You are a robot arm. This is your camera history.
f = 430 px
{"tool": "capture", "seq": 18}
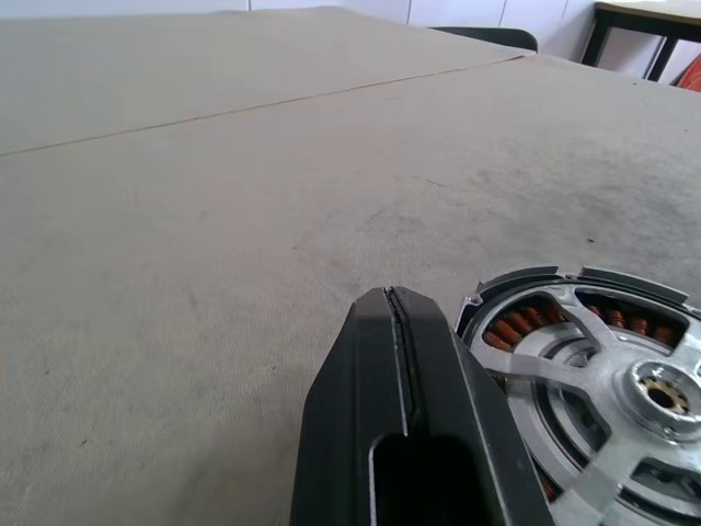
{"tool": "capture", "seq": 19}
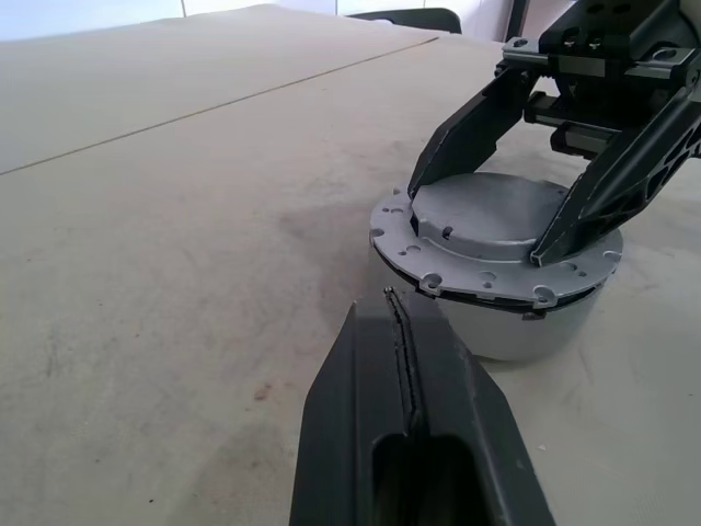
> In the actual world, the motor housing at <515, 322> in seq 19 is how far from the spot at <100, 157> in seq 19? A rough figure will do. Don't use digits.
Eleven inches.
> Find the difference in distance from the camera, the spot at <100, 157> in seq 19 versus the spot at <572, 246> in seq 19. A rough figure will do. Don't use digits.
Five inches.
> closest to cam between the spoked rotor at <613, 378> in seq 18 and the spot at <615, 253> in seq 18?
The spoked rotor at <613, 378> in seq 18.
